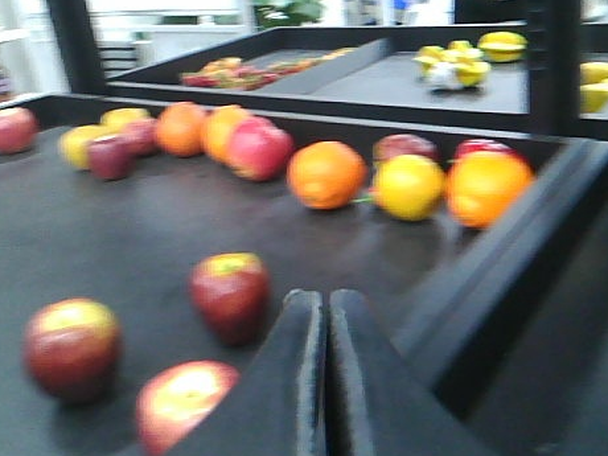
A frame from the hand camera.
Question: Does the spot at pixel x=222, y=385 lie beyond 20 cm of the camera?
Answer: Yes

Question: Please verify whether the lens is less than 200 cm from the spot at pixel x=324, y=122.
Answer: Yes

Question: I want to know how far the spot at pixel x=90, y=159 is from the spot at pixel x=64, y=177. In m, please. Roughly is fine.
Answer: 0.09 m

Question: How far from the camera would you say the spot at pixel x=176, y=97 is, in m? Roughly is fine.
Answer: 1.35 m

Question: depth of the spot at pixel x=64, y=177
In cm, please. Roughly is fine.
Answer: 111 cm

